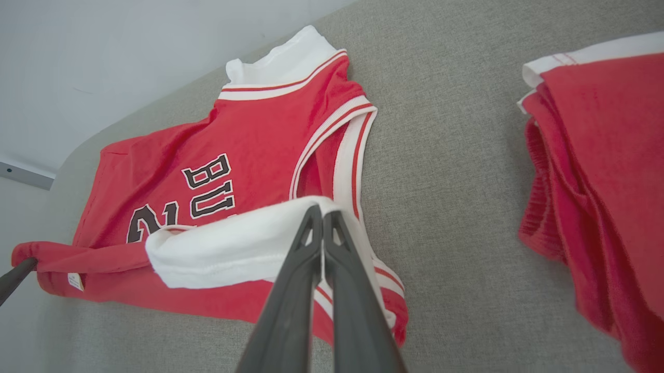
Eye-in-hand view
Query: Checking: how far is the surface at x=357, y=209 from the surface at x=433, y=252?
Result: about 2 inches
Query: Relative to the surface at x=357, y=209, how far back does the surface at x=127, y=131 sit?
Result: about 9 inches
Query: I need to know if the surface at x=509, y=291 is closer than 2.2 inches to the camera. Yes or no?
Result: no
Query: Which one is farther, camera-wise: the surface at x=433, y=252 or the surface at x=576, y=136?
Result: the surface at x=433, y=252
Query: Guess how far the surface at x=414, y=171 is from the lens.
Result: about 7 inches
Query: How far away does the surface at x=355, y=189 sit from the point where this was shot?
Result: about 7 inches
